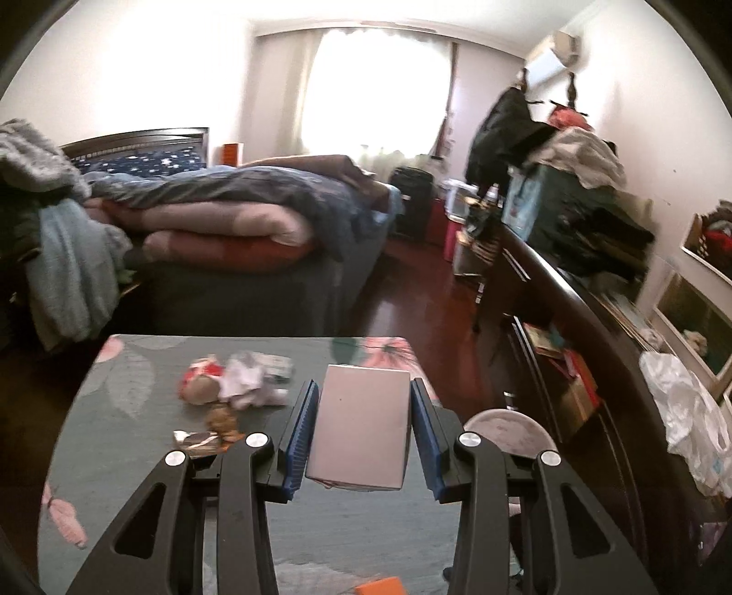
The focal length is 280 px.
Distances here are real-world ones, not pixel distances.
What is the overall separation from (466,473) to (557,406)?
761 millimetres

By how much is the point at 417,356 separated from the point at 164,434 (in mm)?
1190

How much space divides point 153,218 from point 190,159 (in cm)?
179.6

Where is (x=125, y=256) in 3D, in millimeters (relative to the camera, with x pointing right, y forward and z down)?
(-713, 607, -176)

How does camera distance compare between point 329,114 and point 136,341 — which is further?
point 329,114

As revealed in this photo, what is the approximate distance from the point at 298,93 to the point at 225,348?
332.6 centimetres

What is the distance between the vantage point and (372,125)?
8.317 feet

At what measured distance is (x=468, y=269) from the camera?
2.07 m

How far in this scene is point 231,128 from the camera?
2.57 m

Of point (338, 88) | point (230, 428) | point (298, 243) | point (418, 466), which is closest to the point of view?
point (230, 428)

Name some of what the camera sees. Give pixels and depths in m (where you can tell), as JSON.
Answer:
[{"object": "pale pinkish-grey box", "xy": [362, 430], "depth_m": 0.096}, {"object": "dark dresser", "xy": [586, 321], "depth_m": 0.506}, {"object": "grey flowered table", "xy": [137, 462]}, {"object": "white plastic bag", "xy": [691, 421]}]

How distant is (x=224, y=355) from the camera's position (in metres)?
0.41

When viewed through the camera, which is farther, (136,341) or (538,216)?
(538,216)

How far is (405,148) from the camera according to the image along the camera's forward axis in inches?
102.98

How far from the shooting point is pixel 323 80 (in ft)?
7.57

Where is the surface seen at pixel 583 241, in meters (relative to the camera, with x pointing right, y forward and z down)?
(0.636, 0.600, -0.209)

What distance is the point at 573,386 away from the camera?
0.66m

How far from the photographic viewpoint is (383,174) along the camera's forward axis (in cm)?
280.1
